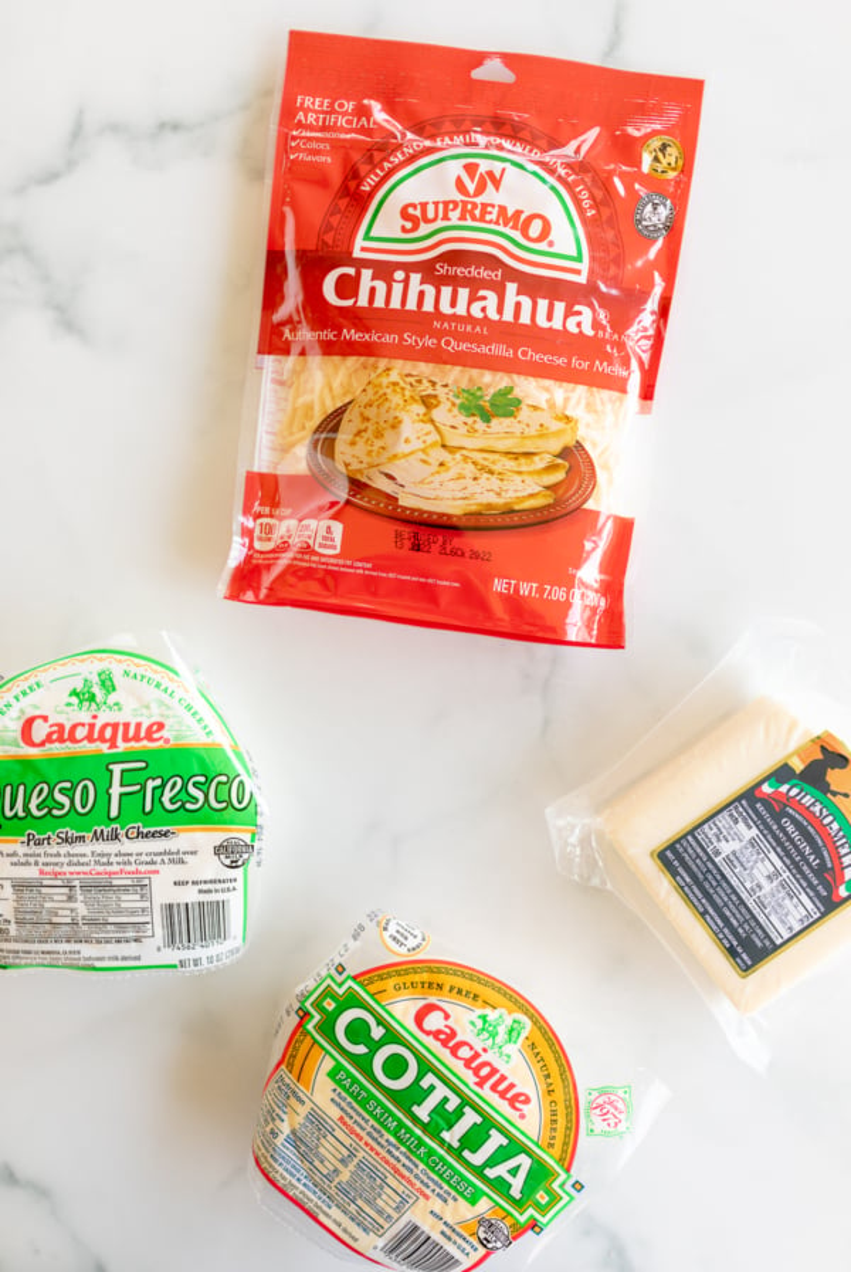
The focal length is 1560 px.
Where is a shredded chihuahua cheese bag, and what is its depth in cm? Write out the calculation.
Position in the image: (457, 334)
Edges: (414, 619), (499, 57)
Size in the image = √((499 − 414)² + (619 − 57)²) = 568 px
Actual size ≈ 22.5 cm
Depth = focal length × actual size ÷ size in the image = 1560 × 22.5 ÷ 568 = 61.8 cm
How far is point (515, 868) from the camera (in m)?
0.649
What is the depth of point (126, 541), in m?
0.651
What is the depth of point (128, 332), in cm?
64.9
